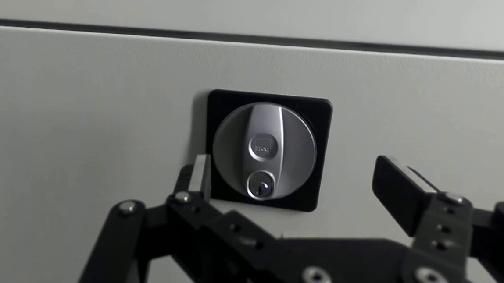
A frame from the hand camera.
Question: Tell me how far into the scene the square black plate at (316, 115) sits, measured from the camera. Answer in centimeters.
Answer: 21.8 centimeters

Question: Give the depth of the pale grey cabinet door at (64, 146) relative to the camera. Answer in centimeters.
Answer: 26.3 centimeters

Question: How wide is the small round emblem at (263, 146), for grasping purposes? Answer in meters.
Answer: 0.019 meters

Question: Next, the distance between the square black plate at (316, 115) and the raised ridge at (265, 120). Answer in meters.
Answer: 0.038 meters

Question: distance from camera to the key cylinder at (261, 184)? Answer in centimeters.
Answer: 22.3 centimeters

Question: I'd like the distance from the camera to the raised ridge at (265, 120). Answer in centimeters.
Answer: 21.8 centimeters

